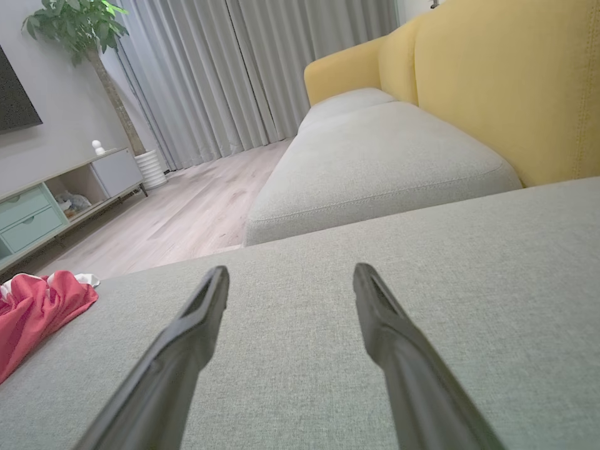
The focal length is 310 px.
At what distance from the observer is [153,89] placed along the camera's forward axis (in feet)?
11.950

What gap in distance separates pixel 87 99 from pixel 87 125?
0.921 feet

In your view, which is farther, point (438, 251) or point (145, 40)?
point (145, 40)

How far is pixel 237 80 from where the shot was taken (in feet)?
11.618

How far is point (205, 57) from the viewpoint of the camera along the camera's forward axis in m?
3.469

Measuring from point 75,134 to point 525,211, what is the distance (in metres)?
3.412

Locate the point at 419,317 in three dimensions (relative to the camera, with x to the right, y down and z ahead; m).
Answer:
(0.091, 0.071, 0.232)

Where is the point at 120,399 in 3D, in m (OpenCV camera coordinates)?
(-0.036, 0.035, 0.057)

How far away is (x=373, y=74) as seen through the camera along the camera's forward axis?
2.579 meters

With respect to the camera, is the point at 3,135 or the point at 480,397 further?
the point at 3,135

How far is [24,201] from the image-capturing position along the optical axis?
73.63 inches

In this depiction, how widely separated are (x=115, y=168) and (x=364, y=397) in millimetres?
3054

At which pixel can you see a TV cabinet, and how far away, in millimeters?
(12, 219), 1782 millimeters

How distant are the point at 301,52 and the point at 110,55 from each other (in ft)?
6.866

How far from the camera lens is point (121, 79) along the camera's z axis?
11.504ft

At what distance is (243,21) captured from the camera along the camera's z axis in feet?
10.825

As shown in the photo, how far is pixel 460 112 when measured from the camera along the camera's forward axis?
904 millimetres

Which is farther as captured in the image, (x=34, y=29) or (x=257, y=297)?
(x=34, y=29)
